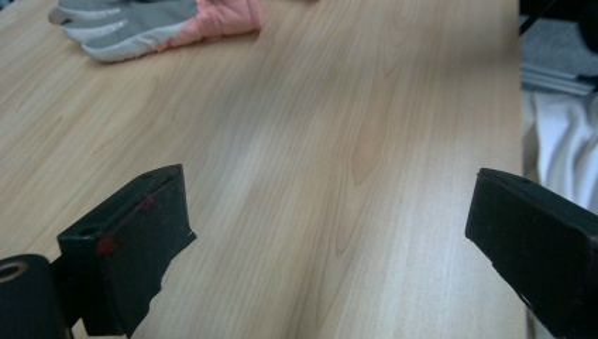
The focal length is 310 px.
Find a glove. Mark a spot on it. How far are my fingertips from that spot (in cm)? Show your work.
Where the fingertips would meet: at (325, 190), depth ≈ 11.4 cm
Glove: at (121, 30), depth ≈ 31.3 cm
Ahead = object depth - fingertip depth = 31.3 - 11.4 = 19.9 cm
Right of the fingertips ≈ -19.2 cm
Down from the fingertips ≈ -15.1 cm
Straight-line distance = √(ahead² + right² + down²) = √(19.9² + (-19.2)² + (-15.1)²) = 31.5 cm
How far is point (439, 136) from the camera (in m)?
0.269
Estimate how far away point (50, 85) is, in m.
0.311
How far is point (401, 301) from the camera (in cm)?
20.3
